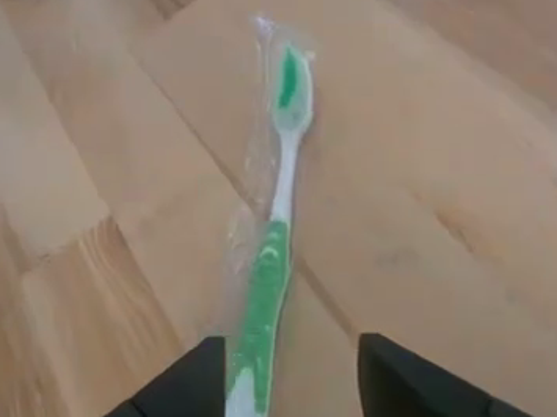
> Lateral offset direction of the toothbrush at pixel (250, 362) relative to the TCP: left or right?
left
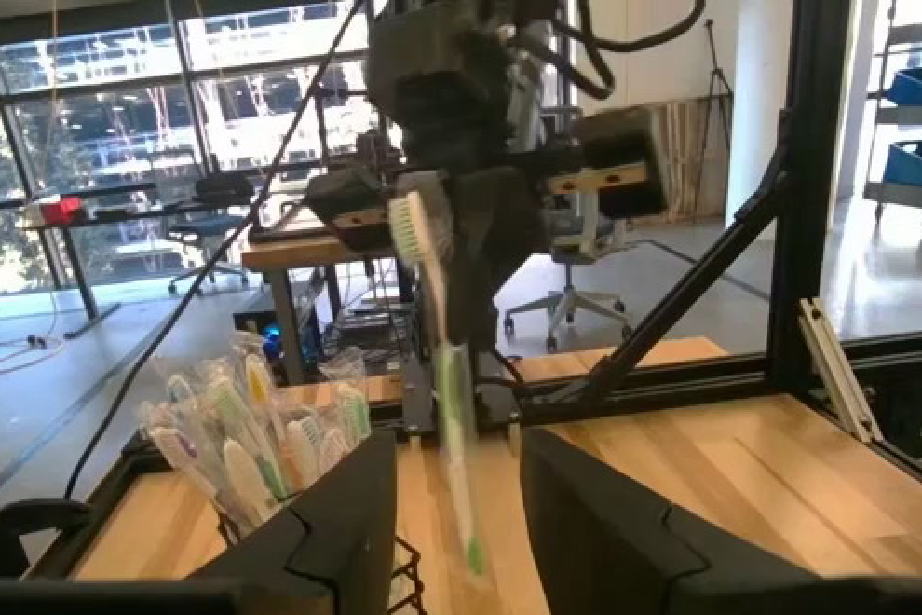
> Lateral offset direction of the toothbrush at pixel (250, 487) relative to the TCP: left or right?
left
